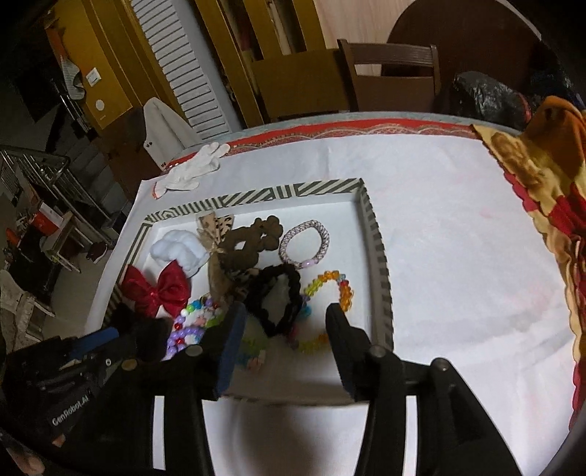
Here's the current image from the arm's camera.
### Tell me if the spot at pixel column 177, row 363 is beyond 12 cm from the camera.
No.

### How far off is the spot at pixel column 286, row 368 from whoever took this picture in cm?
17.7 cm.

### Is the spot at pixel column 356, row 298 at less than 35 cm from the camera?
Yes.

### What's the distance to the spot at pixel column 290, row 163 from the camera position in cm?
34.8 cm.

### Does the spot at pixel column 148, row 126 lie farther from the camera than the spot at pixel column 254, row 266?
Yes.

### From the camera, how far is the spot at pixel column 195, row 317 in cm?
22.7 cm.

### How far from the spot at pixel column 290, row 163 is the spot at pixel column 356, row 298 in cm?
24.6 cm.

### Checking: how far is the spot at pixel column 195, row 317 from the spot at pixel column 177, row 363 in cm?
17.1 cm.

